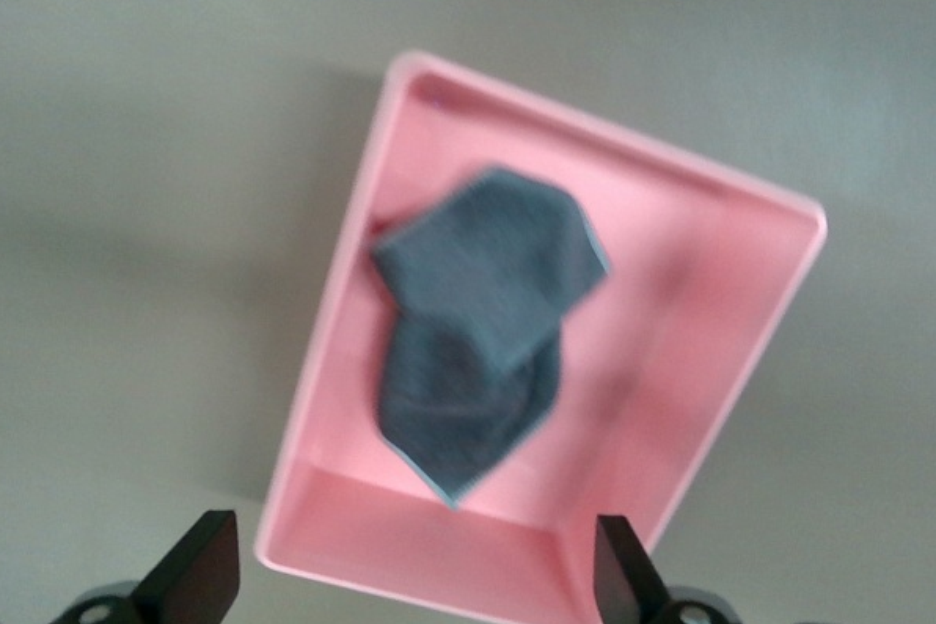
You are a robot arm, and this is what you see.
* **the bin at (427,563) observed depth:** 43 cm
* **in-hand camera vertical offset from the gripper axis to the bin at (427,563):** down by 15 cm
